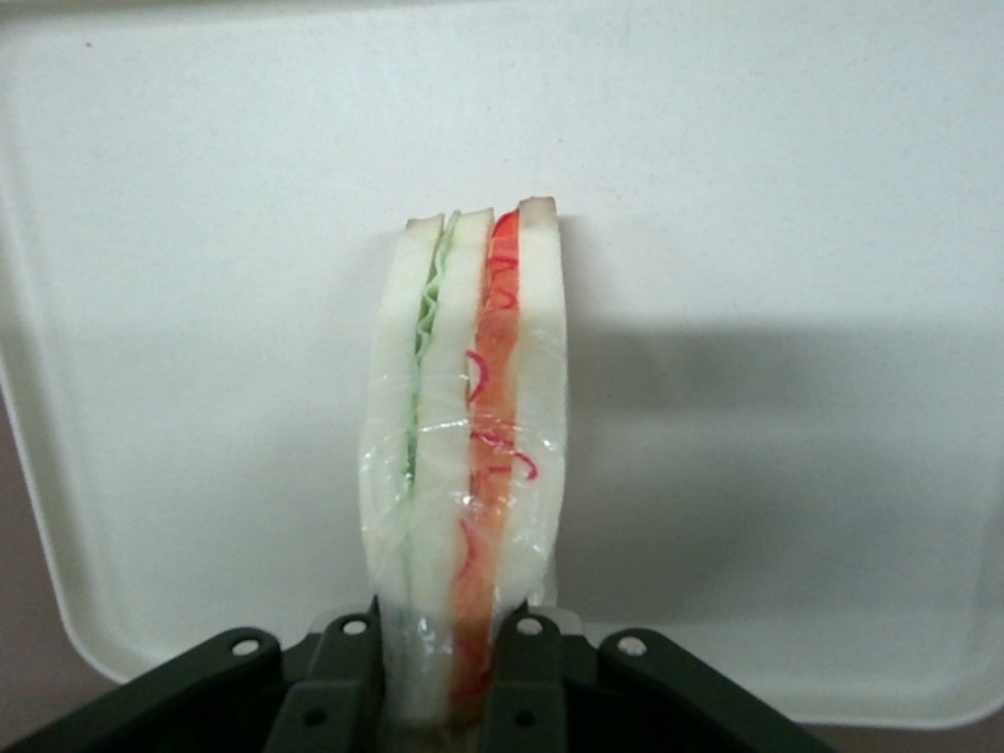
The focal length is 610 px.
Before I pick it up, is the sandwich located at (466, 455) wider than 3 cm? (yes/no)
Yes.

